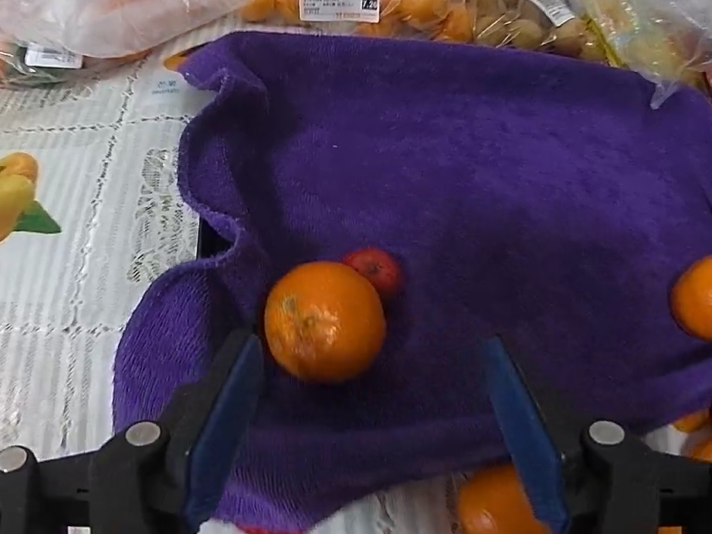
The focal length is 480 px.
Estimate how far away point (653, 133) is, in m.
0.292
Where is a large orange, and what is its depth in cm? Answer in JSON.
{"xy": [323, 313], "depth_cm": 15.0}
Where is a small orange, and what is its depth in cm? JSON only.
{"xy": [495, 512], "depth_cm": 13.1}
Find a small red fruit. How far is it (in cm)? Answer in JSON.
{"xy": [374, 264], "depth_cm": 18.1}
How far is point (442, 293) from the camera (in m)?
0.200
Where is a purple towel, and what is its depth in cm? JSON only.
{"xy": [542, 209], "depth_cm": 23.8}
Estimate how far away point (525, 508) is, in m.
0.131
